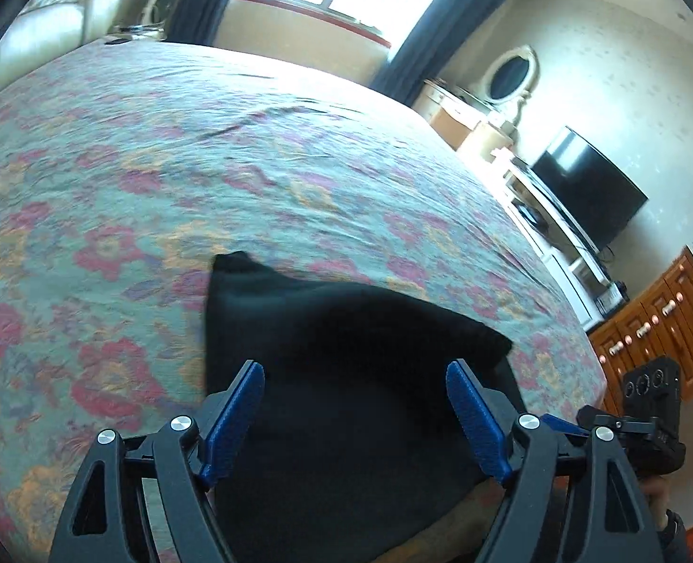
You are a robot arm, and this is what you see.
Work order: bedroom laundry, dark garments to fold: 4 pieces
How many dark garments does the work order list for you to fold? The work order lists 4 pieces.
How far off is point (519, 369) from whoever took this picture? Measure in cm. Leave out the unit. 36.3
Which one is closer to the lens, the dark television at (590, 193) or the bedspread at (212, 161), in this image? bedspread
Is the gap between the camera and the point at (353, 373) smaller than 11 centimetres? nope
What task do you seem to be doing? Handling or folding dark fabric
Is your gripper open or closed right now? The gripper is open, with its fingers spread apart.
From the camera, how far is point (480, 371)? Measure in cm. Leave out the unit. 26.8
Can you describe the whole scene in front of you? A dark piece of fabric lies on a bed covered with a floral spread in green, pink and yellow, with black and blue gripper fingers in the foreground. Behind the bed are dark curtains by a bright window, and to the right are a television, an oval mirror and wooden cabinet doors. Part of another gripper-like device is visible at the right edge.
